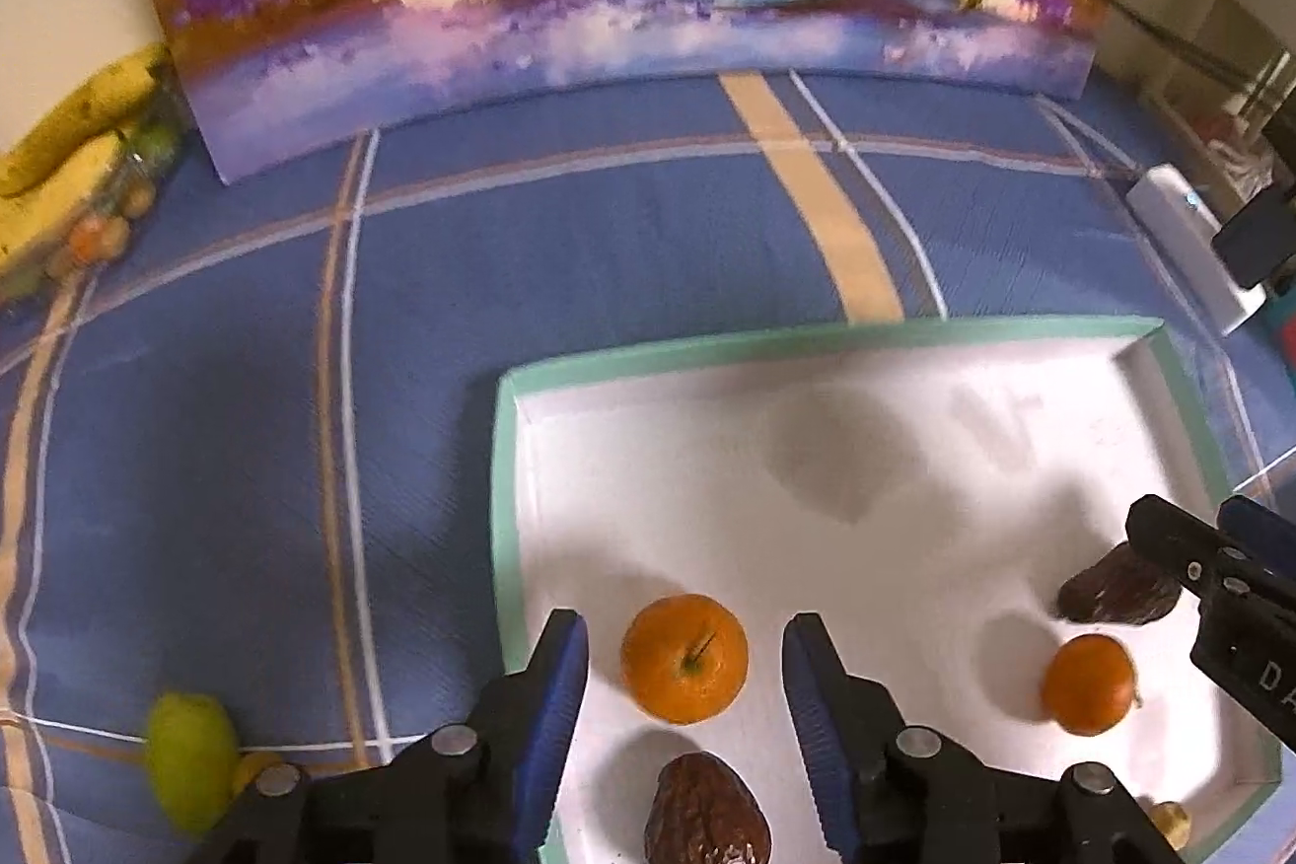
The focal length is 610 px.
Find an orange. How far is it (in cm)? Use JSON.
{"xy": [682, 656], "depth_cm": 14.9}
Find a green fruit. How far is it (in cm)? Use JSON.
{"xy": [205, 745], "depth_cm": 13.0}
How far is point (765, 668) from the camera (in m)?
0.17
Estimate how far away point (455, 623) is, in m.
0.17
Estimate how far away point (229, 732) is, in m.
0.14
